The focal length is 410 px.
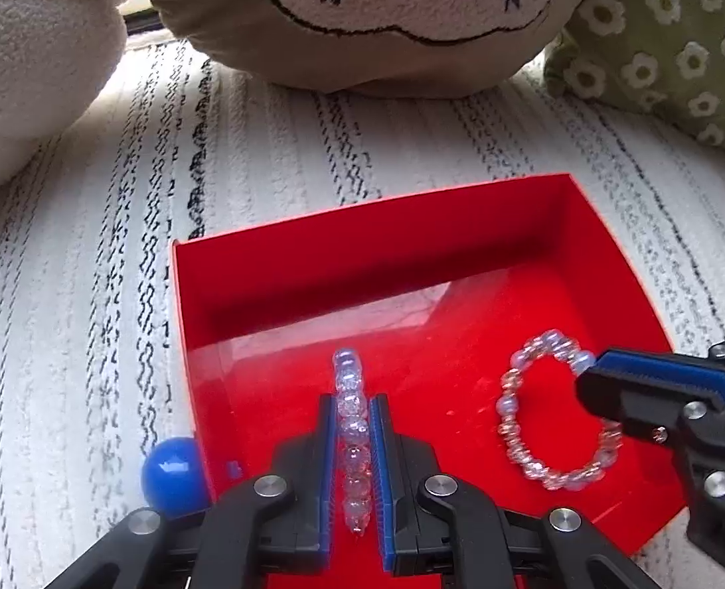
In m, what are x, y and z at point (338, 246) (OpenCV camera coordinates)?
(-0.010, -0.022, 0.182)

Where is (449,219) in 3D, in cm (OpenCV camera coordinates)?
(4.1, -3.6, 19.0)

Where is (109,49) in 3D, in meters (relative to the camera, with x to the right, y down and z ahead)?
(-0.176, -0.176, 0.209)

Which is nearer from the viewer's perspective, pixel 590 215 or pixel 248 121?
pixel 590 215

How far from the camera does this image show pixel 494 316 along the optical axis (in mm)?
207

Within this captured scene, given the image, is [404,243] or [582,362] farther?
[404,243]

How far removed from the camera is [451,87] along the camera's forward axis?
0.28 meters

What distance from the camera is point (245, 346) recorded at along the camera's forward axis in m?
0.18

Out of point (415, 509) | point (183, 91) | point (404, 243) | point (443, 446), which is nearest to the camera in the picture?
point (415, 509)

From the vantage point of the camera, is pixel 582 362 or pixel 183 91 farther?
pixel 183 91

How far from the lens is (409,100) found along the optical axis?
0.29 meters

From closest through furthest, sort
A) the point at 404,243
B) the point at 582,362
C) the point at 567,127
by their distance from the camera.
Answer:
the point at 582,362, the point at 404,243, the point at 567,127

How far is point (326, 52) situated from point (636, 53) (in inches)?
11.56

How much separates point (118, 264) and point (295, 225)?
0.389ft

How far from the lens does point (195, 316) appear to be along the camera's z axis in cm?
15.1

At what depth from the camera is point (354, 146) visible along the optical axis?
0.849ft

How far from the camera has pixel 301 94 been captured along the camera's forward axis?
0.928 ft

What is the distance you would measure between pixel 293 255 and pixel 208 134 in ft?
0.47

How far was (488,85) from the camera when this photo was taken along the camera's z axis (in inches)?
11.57

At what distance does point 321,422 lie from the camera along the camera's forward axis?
0.10m

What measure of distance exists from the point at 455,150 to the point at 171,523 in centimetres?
26.9

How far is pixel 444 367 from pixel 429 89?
0.692 feet

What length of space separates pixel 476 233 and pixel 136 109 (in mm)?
272
